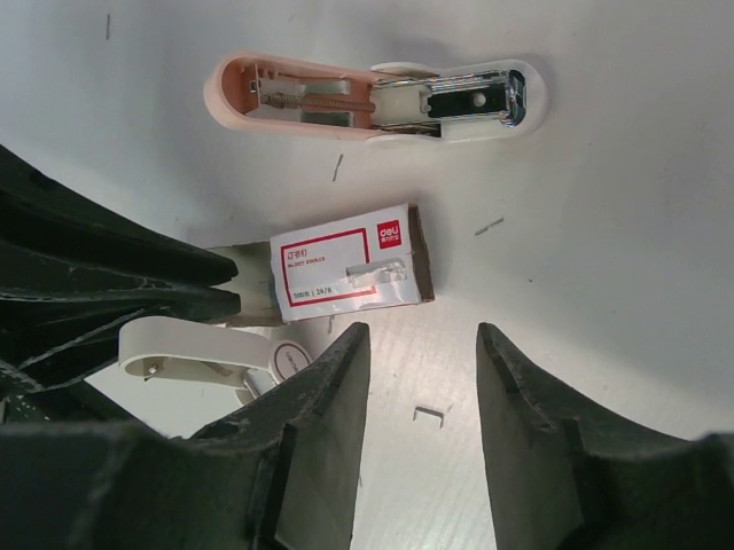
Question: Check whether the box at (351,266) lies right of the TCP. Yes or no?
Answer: No

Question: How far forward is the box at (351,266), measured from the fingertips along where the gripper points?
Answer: 5 centimetres

